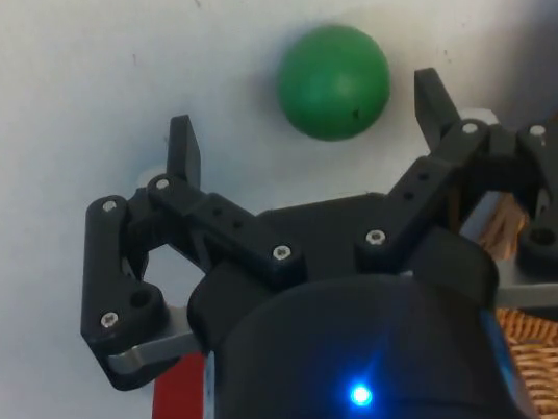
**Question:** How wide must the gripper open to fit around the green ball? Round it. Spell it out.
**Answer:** Four centimetres.

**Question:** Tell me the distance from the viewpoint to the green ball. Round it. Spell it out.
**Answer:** Twenty-three centimetres.

